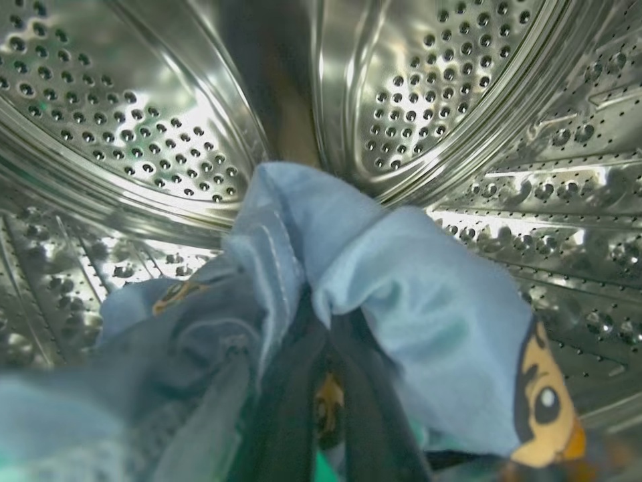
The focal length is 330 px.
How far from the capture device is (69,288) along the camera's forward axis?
25.4cm

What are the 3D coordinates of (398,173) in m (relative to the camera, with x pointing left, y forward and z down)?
(-0.076, 0.318, -0.066)

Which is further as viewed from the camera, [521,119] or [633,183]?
[521,119]

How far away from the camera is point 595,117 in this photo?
0.21 meters

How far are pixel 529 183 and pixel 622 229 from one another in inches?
2.96

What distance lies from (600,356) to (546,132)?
168mm

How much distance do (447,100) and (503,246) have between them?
0.448 feet

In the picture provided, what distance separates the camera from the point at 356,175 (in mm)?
314

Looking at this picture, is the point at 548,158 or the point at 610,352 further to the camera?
the point at 548,158

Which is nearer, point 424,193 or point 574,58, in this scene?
point 574,58

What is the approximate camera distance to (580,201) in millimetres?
210

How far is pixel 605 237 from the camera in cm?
19.1

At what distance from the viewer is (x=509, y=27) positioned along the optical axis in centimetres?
24.5

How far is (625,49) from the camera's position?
0.20m

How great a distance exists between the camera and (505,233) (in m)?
0.25

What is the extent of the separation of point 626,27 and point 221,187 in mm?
345

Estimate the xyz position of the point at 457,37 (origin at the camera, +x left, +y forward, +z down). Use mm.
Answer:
(-110, 251, -164)
